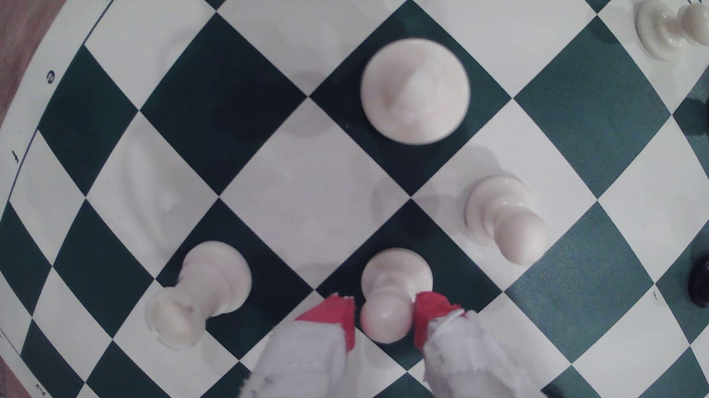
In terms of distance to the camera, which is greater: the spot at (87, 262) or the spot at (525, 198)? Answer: spot at (87, 262)
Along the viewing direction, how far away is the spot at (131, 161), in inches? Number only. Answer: 5.1
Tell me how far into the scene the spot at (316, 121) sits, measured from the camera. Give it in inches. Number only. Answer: 4.8
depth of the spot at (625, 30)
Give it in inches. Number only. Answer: 4.2
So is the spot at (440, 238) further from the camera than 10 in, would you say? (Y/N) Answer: N
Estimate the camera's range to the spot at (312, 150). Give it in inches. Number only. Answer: 4.9
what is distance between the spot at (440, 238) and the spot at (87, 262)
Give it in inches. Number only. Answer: 4.6
